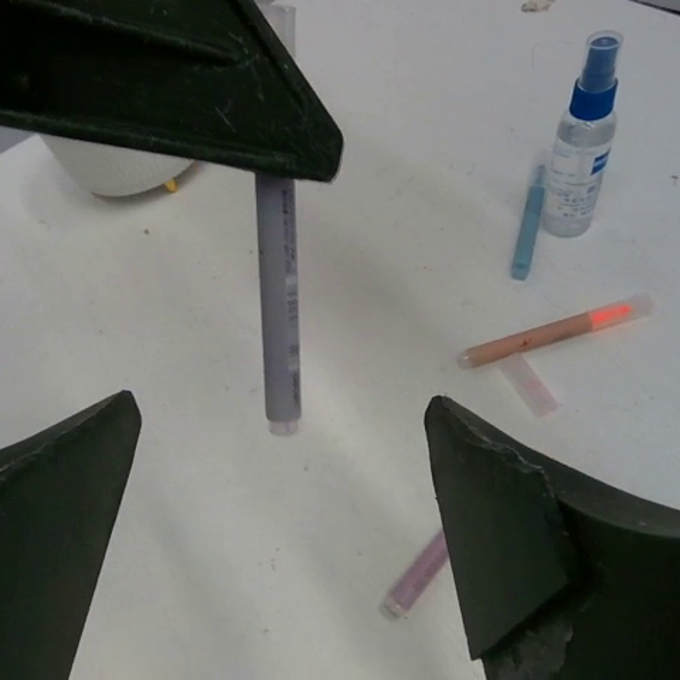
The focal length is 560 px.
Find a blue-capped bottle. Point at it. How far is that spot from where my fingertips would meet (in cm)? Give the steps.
Where the fingertips would meet: pixel (279, 410), depth ≈ 14.9 cm
Blue-capped bottle: pixel (581, 149), depth ≈ 32.3 cm
Forward = object depth - fingertip depth = 32.3 - 14.9 = 17.4 cm
Right of the fingertips ≈ 16.9 cm
Down from the fingertips ≈ -13.3 cm
Straight-line distance = √(forward² + right² + down²) = √(17.4² + 16.9² + (-13.3)²) = 27.7 cm
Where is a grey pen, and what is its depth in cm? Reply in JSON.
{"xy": [276, 197], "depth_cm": 14.5}
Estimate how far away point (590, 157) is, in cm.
32.6
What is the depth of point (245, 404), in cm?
36.2
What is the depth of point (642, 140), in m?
0.415
